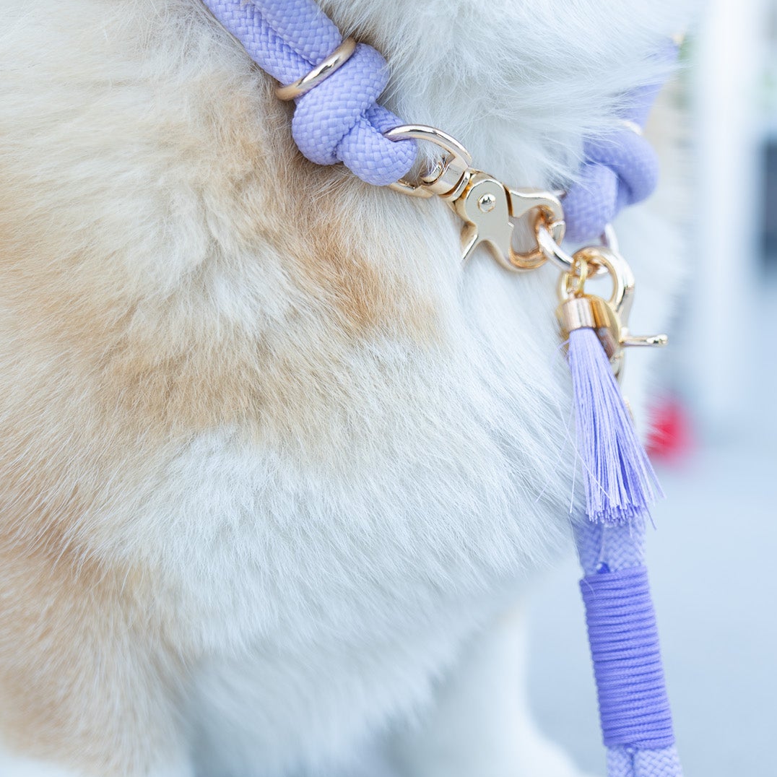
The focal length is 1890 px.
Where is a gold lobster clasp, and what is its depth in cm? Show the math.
Location: (487, 204)
Opposite edges: (388, 131), (570, 263)
Size in the image = sqrt((570 - 388)^2 + (263 - 131)^2) = 225 px
Real size: about 5.9 cm
Distance = focal length * real size / size in the image = 1890 * 5.9 / 225 = 49.6 cm
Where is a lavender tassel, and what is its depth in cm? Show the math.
Location: (607, 437)
Opposite edges: (580, 327), (628, 519)
Size in the image = sqrt((628 - 580)^2 + (519 - 327)^2) = 198 px
Real size: about 5.1 cm
Distance = focal length * real size / size in the image = 1890 * 5.1 / 198 = 48.7 cm
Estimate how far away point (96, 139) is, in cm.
48.0
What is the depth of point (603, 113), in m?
0.52
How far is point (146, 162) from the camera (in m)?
0.48
